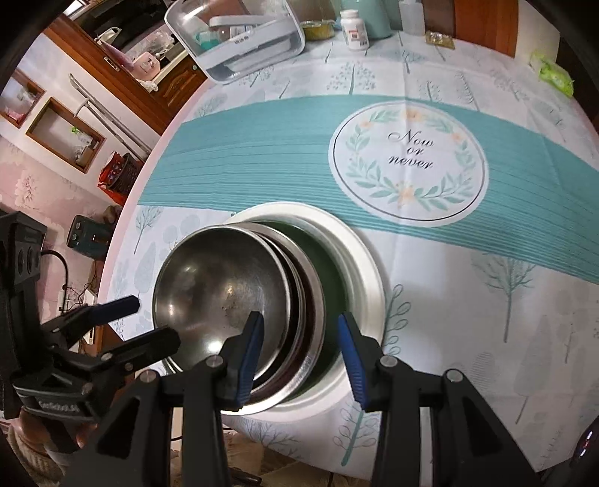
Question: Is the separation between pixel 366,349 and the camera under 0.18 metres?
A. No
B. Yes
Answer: B

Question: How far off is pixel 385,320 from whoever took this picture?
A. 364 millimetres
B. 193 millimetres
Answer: B

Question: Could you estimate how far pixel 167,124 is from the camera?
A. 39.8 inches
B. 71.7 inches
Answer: A

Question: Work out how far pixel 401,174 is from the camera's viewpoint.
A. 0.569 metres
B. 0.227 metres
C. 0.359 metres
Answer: B

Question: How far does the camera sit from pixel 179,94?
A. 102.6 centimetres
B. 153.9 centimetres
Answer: A

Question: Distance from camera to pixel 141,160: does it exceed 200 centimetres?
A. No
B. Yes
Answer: A

